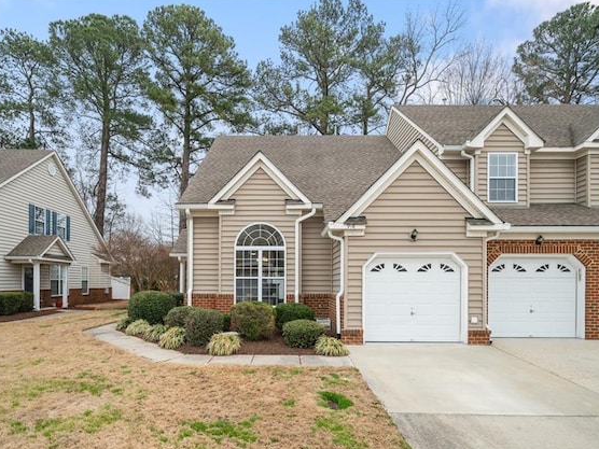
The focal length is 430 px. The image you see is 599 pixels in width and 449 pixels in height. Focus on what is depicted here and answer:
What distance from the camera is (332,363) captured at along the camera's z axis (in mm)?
8637

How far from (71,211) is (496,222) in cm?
2238

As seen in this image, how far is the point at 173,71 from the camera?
2653 centimetres

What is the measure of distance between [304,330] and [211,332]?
7.08ft

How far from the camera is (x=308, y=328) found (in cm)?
996

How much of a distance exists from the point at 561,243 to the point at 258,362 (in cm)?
879

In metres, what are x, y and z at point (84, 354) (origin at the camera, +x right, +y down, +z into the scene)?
(-4.67, 2.83, 9.21)

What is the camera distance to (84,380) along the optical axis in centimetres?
721

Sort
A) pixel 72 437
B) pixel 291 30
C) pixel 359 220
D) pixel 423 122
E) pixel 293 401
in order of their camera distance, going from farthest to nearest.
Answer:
pixel 291 30 > pixel 423 122 > pixel 359 220 > pixel 293 401 > pixel 72 437

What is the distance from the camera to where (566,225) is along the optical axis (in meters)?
11.7

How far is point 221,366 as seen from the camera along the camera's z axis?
822 cm

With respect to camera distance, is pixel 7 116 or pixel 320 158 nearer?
pixel 320 158

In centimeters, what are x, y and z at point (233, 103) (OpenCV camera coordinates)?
(-402, -730, 2604)

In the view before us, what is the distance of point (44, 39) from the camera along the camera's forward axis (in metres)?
27.0

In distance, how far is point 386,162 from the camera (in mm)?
16309

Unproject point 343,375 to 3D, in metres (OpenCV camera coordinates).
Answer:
(0.77, 2.68, 7.74)

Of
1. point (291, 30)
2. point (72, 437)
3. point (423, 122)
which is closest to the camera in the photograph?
point (72, 437)

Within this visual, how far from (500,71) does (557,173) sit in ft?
51.3

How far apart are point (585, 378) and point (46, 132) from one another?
32.3 meters

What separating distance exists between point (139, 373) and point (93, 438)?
2909 mm

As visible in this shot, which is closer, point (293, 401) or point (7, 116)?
point (293, 401)

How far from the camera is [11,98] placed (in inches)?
1084

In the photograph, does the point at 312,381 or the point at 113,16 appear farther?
the point at 113,16
